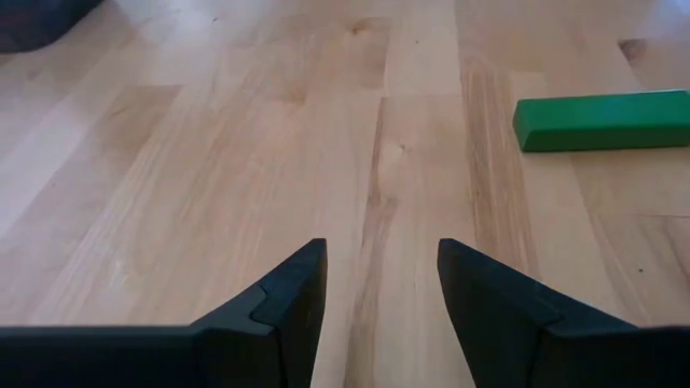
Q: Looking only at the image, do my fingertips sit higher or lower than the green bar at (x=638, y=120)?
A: lower
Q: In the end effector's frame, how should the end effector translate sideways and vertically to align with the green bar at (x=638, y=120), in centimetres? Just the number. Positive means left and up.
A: -12.1, 3.5
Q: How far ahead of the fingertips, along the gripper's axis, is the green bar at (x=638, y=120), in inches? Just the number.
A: 2.4
